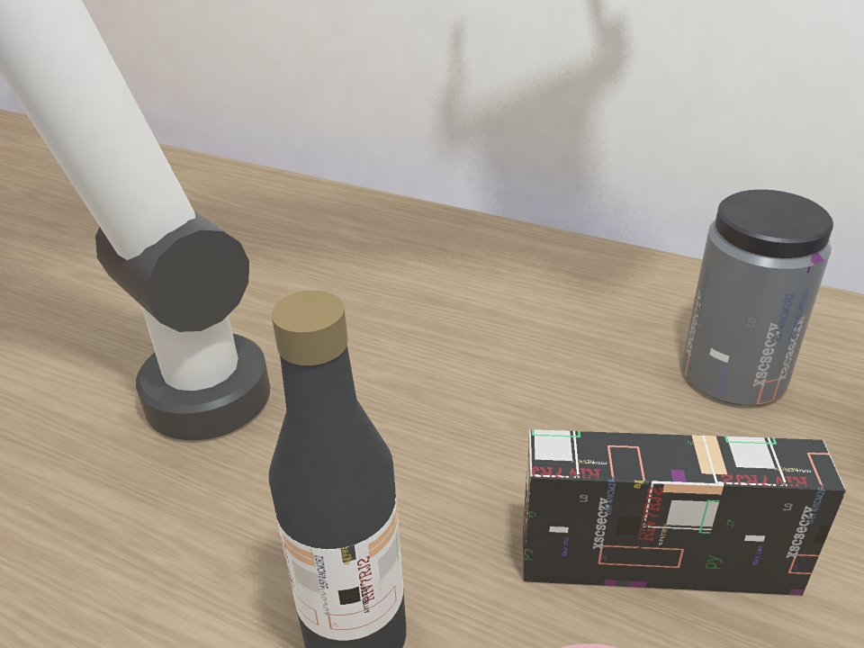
1. I'd like to know which is nearer the camera: the bottle at (333, 487) or the jar at (755, 294).
The bottle is closer.
2. Tell me the distance from the viewpoint to the point at (832, 481).
Looks like 42.2 cm.
3. Distance from the box at (677, 510) to the bottle at (333, 487)?
Just about 20.1 cm.
4. I want the one farther from the camera, the point at (211, 315) or the point at (581, 494).
My answer is the point at (211, 315).
5. Distance to the point at (267, 393) exceeds distance to the point at (661, 568) by how much?
Roughly 15.5 cm farther from the camera.
